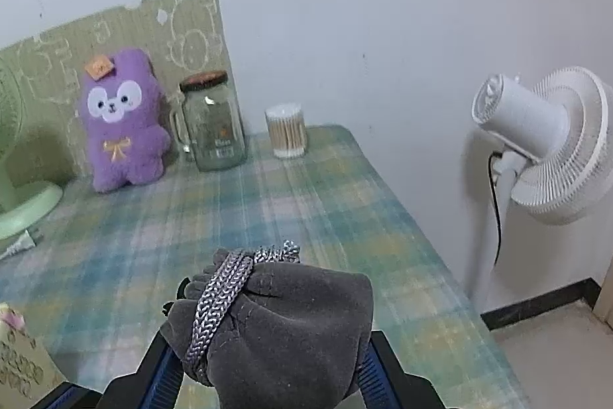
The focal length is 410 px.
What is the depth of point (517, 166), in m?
0.595
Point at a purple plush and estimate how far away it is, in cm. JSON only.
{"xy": [120, 105], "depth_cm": 56.7}
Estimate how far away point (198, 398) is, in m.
0.277
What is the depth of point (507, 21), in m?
0.612
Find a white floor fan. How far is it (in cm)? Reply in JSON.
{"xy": [565, 134], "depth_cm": 51.5}
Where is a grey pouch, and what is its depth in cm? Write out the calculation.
Location: (289, 344)
Endpoints: (210, 344), (356, 370)
Size in pixels = √((356 - 210)² + (370 - 344)²) = 148 px
Physical size ≈ 3.7 cm
Distance from the camera = focal length · physical size / size in pixels = 410 · 3.7 / 148 = 10.2 cm
